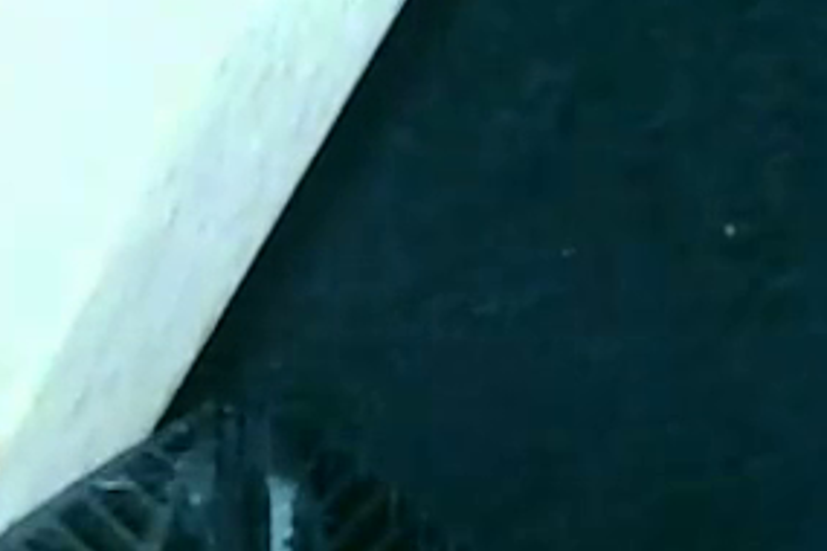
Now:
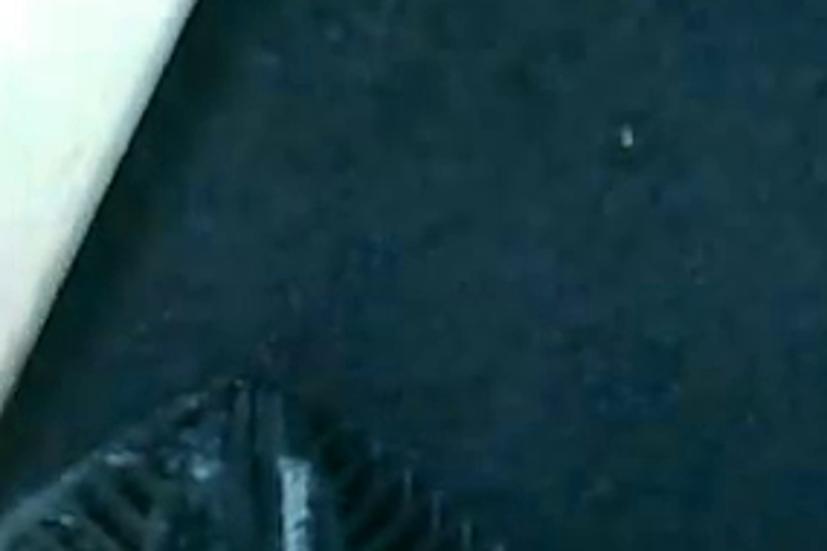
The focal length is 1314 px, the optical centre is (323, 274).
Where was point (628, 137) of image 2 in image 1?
[730, 229]
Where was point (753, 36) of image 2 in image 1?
out of view
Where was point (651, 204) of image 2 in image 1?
[749, 293]
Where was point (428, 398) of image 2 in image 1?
[519, 465]
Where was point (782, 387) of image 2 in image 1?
out of view
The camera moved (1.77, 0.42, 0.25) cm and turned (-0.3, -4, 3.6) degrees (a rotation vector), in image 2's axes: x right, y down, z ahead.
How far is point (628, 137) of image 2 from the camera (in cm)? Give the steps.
Same point in image 1: (730, 229)
Lens distortion: small
With the camera's turn undone = (730, 229) rotated by (0.3, 4, -3.6) degrees = (829, 192)
Disparity in x = 829 - 628 = 201 px
Pixels from centre = 829 - 323 = 506 px
Depth = (focal length × move right - pixels from centre × move ahead) / disparity = (1314 × 1.77 - 506 × 0.25) / 201 = (2325.78 - 126.5) / 201 = 2199.28 / 201 = 10.9 cm
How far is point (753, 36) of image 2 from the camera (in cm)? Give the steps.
Same point in image 1: out of view, so can't triangulate
Depth ≈ 10.5 cm
